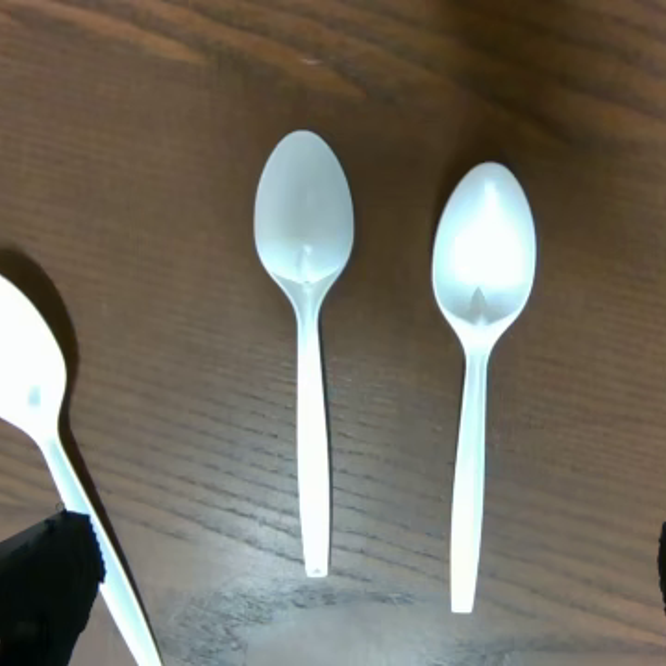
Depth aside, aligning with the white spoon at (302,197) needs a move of 2.5cm to the left and 2.0cm up.
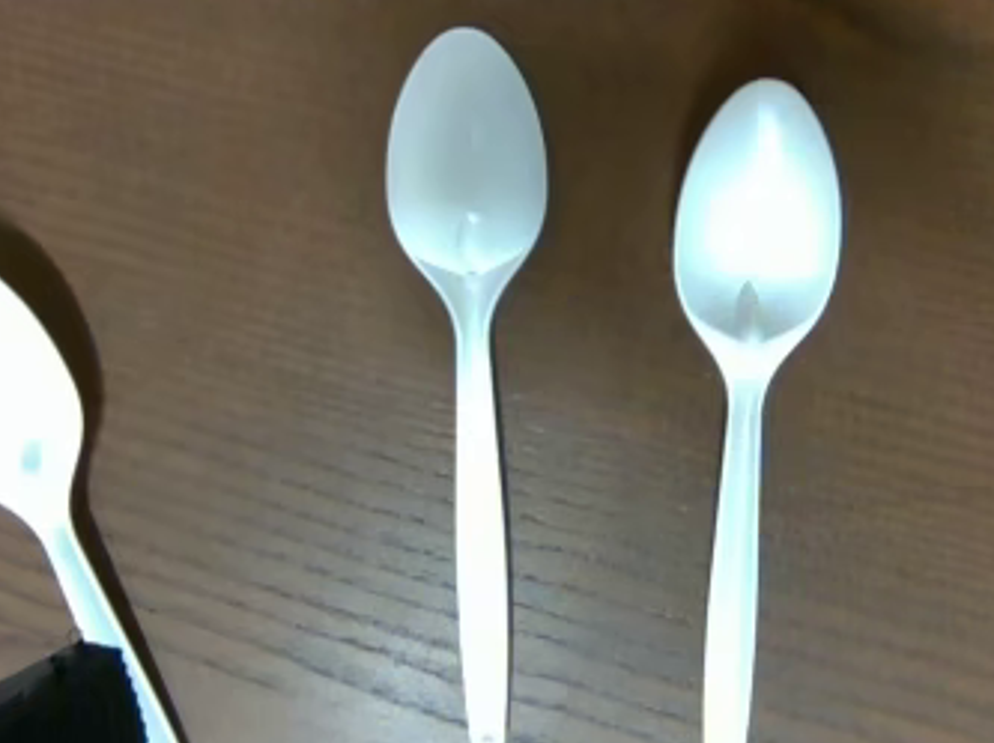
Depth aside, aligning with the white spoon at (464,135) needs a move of 2.5cm to the left and 2.0cm up.
